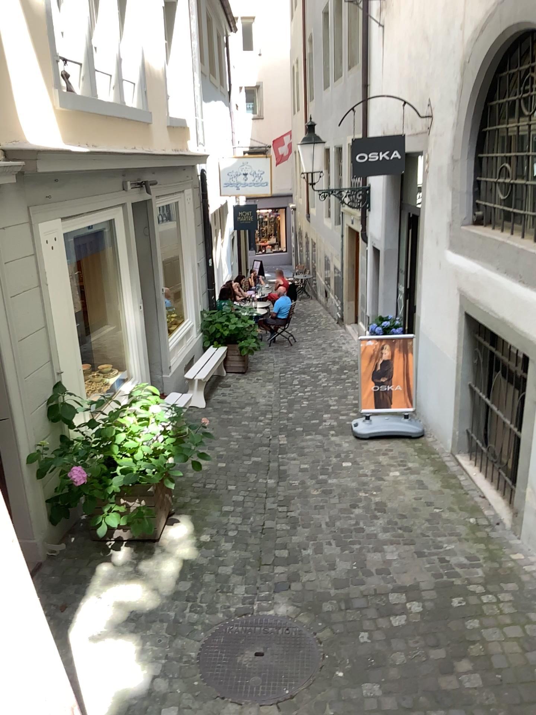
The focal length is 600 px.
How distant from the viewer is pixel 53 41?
456 cm

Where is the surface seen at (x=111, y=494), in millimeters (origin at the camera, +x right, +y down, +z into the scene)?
(-1200, 1058, 4535)

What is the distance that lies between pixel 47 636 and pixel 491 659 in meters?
2.32

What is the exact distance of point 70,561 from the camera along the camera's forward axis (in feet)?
14.0

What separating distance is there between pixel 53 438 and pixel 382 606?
2620mm

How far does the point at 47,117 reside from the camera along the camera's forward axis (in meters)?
4.45

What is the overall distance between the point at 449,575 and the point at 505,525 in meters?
0.75

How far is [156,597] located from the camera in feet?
13.0

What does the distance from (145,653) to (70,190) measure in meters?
3.45

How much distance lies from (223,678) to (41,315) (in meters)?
2.69

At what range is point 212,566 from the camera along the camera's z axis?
4297 millimetres

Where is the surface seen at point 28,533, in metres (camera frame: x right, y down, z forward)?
(-1.70, 1.25, 4.20)

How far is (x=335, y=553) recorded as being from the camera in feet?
14.5

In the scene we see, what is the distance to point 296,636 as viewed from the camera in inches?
142

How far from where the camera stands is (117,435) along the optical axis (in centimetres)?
438

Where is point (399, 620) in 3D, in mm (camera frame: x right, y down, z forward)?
(793, 1612, 3627)

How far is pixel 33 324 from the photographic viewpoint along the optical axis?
4156 mm
